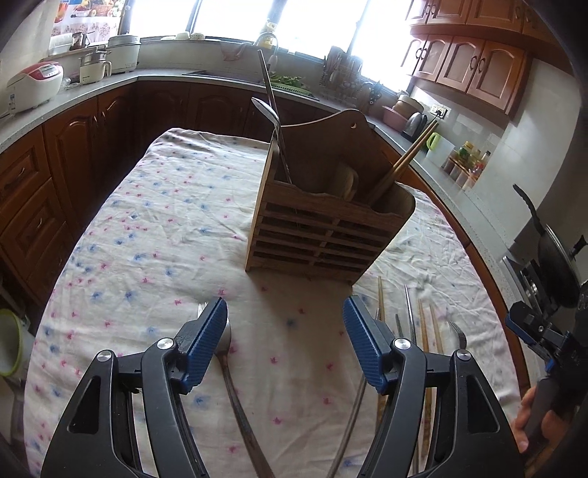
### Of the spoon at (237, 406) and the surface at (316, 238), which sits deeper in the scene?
I think the surface at (316, 238).

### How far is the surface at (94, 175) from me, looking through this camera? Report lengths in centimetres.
I'd estimate 81.7 cm.

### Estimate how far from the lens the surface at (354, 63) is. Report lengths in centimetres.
111.4 cm from the camera.

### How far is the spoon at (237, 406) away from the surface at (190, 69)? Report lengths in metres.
~1.797 m

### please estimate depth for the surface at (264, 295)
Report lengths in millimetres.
About 234 mm.

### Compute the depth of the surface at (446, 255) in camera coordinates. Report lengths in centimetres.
That's 41.8 cm.

